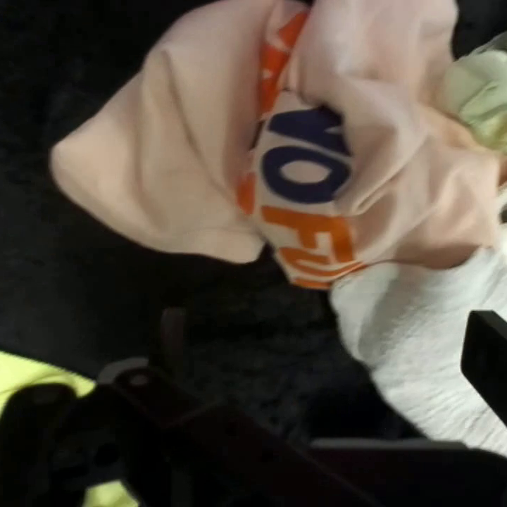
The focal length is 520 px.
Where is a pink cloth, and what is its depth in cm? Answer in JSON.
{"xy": [360, 185], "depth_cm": 22.0}
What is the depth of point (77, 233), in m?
0.287
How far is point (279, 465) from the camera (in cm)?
8.1
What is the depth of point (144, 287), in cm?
30.2
